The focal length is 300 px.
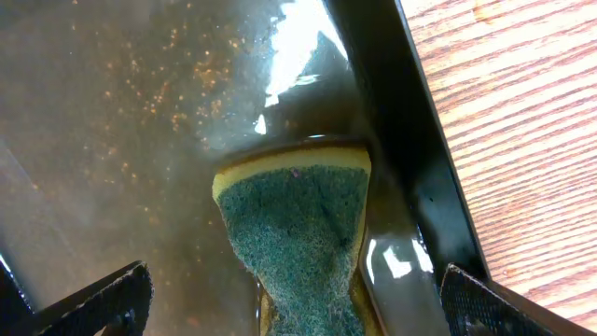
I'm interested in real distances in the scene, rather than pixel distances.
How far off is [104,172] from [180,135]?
36 millimetres

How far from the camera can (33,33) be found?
11.3 cm

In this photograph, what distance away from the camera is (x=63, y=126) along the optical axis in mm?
120

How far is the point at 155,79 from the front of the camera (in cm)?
11.5

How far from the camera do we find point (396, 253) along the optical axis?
127 mm

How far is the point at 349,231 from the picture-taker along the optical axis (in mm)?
96

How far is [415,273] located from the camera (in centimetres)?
12.8

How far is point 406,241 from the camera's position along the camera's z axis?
0.411ft

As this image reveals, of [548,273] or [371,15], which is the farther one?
[548,273]

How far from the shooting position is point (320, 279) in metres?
0.094

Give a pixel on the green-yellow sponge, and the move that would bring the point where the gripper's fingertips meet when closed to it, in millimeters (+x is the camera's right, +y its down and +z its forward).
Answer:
[295,219], offset (0, -18, -1)

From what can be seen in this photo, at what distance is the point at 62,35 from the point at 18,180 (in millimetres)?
63

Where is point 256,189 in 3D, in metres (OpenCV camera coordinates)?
(-0.012, 0.007, 0.097)

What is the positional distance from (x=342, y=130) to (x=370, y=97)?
1.6 centimetres

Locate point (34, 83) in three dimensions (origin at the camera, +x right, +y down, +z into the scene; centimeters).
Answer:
(-10.2, -3.2, 11.7)

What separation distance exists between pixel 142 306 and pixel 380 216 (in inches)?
3.54
